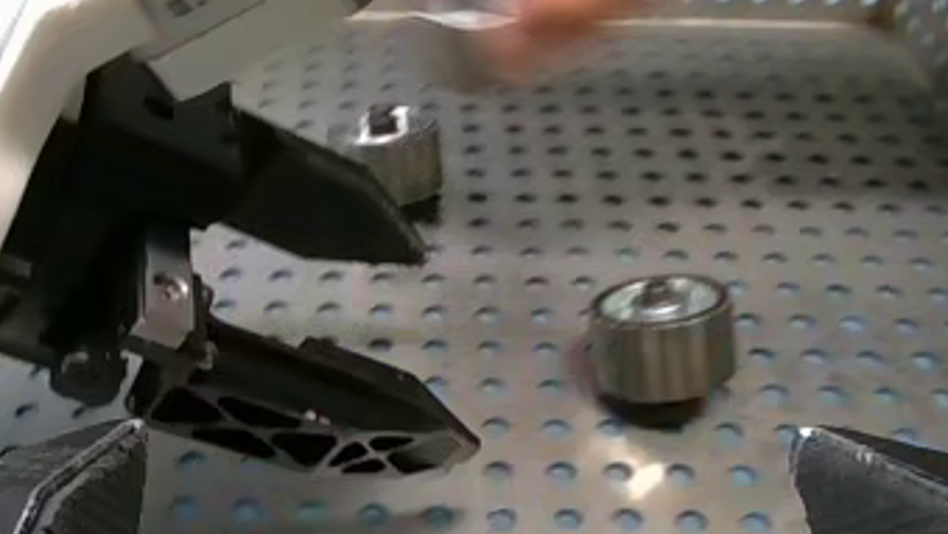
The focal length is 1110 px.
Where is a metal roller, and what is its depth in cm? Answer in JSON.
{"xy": [661, 331], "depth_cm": 26.2}
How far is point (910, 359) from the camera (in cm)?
28.8
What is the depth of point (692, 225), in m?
0.338
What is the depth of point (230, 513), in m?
0.250
